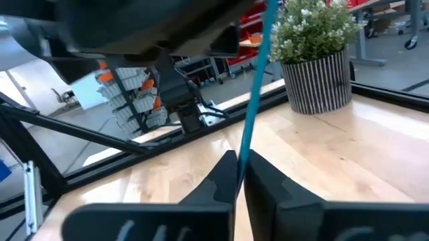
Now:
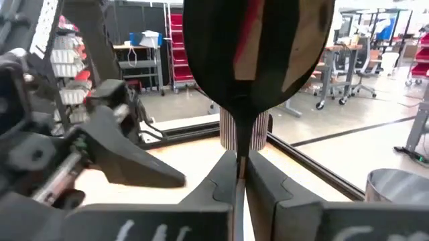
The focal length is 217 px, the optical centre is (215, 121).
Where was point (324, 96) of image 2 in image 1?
[415, 31]
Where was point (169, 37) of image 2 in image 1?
hidden
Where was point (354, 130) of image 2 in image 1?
out of view
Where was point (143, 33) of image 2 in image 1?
hidden
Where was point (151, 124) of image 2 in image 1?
[211, 106]
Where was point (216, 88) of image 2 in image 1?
moved
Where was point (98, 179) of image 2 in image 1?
[169, 170]
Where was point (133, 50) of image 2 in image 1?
hidden
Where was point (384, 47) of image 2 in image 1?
out of view
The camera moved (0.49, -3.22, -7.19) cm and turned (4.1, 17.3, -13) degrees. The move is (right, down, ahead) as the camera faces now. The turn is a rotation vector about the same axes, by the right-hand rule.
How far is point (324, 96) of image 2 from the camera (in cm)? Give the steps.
Match in image 1: (415, 31)
Lens distortion: small
Without the rotation = (415, 31) rotated by (-4.1, -17.3, 13) degrees = (326, 95)
Shift in x = 326 - 324 = 2 px, too small to triangulate
Depth ≈ 338.1 cm
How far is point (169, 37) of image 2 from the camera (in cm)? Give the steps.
Match in image 1: hidden, so can't triangulate
Depth ≈ 398.4 cm
